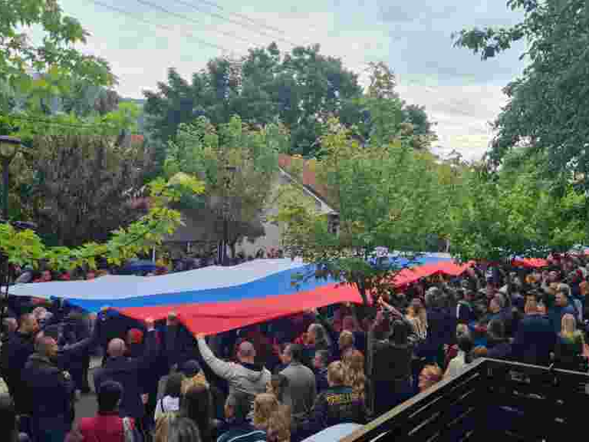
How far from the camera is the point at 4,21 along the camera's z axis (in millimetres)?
4274

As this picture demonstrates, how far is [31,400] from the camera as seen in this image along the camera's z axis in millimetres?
6600

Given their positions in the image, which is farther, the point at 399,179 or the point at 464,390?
the point at 399,179

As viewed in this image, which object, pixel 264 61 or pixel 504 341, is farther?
pixel 264 61

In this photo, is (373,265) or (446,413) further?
(373,265)

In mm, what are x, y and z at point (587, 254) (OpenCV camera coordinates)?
(20446, 2324, 39921)

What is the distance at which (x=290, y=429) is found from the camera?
591 cm

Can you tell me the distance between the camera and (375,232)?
31.6ft

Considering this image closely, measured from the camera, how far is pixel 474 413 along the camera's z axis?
409 cm

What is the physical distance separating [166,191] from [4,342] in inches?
154

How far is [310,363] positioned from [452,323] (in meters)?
3.31

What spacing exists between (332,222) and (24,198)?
16.2 meters

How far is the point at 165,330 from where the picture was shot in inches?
372

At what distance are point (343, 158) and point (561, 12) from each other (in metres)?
4.07

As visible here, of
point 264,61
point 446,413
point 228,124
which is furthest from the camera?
point 264,61

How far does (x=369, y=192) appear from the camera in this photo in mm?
9959

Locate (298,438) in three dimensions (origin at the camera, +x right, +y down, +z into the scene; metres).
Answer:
(0.05, 2.29, 6.09)

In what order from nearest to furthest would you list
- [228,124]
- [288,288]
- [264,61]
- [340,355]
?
[340,355] → [288,288] → [228,124] → [264,61]

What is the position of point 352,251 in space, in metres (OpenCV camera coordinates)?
(1.01, 0.53, 10.06)

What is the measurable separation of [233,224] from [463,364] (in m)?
22.8

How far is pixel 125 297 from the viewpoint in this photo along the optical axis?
9.03 meters

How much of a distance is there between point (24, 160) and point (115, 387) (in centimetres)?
1996

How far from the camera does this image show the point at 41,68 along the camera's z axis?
4.66 m
